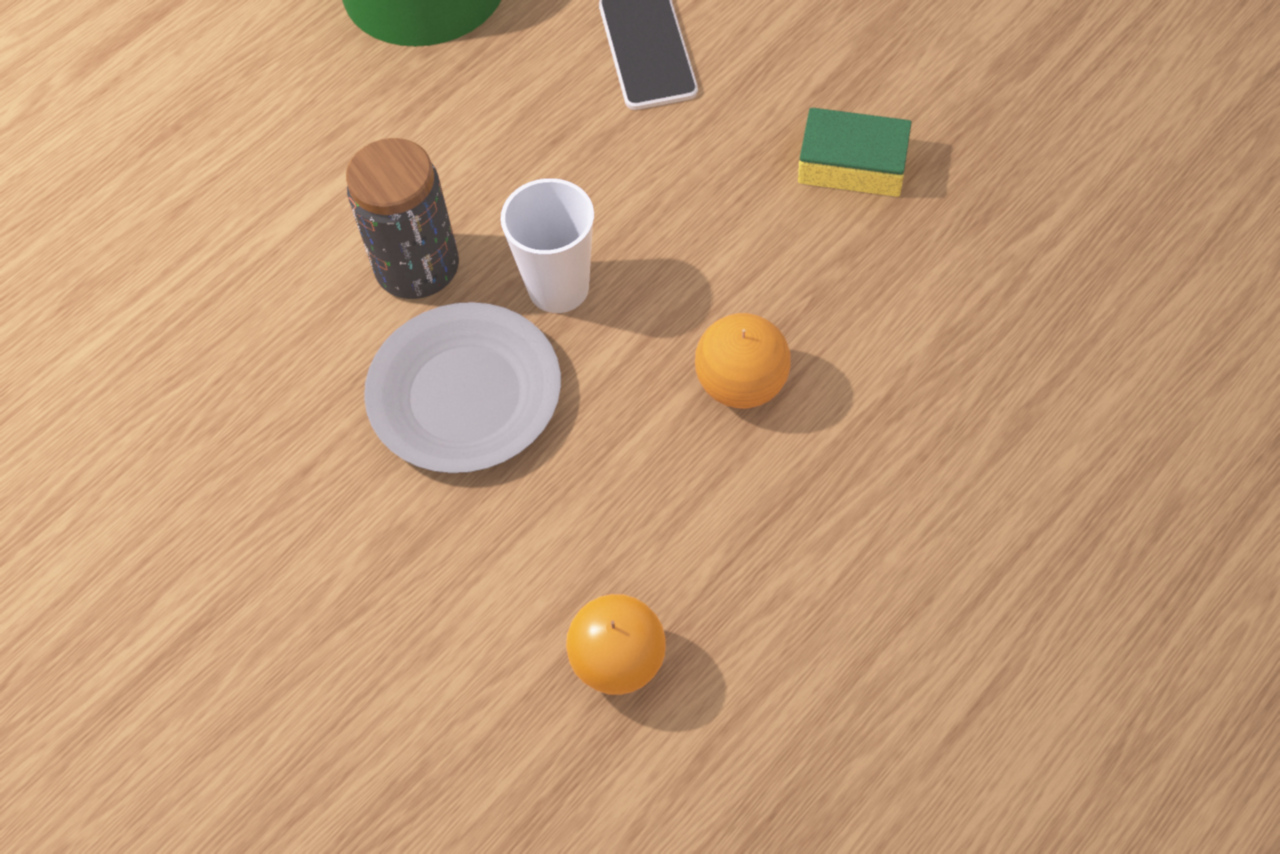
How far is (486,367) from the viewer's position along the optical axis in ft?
4.172

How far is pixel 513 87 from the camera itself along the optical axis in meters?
1.426

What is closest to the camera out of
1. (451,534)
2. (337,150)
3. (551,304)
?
(451,534)

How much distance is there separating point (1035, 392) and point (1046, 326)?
0.218 feet

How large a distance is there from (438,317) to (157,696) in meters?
0.383

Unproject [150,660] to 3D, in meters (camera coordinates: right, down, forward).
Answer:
(-0.378, 0.180, 1.161)

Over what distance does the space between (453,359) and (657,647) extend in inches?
13.04

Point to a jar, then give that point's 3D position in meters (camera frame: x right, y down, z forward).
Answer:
(402,218), at (-0.191, -0.168, 1.210)

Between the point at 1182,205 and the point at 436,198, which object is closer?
the point at 436,198

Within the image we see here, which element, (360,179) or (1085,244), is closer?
(360,179)

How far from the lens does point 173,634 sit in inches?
46.09

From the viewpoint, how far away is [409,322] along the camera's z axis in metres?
1.280

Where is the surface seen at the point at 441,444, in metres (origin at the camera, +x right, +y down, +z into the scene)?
(-0.163, 0.014, 1.234)

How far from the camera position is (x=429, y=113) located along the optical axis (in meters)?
1.415

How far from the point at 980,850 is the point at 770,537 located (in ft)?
0.926

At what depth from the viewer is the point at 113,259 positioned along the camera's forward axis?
134.8 centimetres

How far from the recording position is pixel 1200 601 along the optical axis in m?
1.148

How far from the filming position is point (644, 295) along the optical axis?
1305 mm

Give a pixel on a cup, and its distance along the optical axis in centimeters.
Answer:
(547,228), 128.3 centimeters
